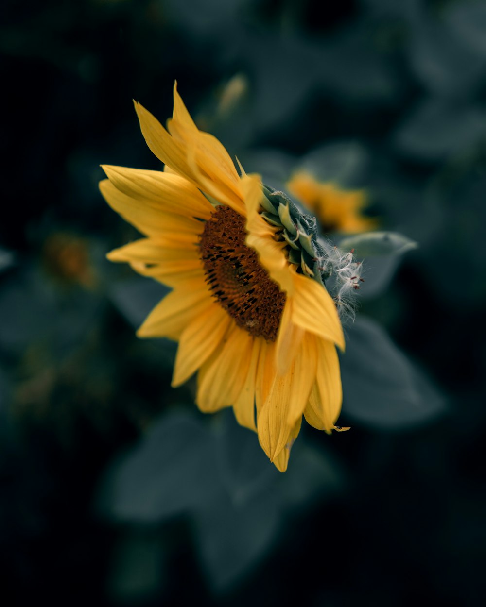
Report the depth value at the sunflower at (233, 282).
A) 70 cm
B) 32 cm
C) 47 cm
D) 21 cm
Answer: B
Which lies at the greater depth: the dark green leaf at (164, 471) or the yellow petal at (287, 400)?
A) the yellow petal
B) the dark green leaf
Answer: B
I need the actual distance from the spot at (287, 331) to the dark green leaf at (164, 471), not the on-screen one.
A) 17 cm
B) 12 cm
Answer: A
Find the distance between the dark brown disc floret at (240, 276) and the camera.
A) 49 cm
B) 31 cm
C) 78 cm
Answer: B
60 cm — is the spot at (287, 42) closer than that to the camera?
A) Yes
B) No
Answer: A
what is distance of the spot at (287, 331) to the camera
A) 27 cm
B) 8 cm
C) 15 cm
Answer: A
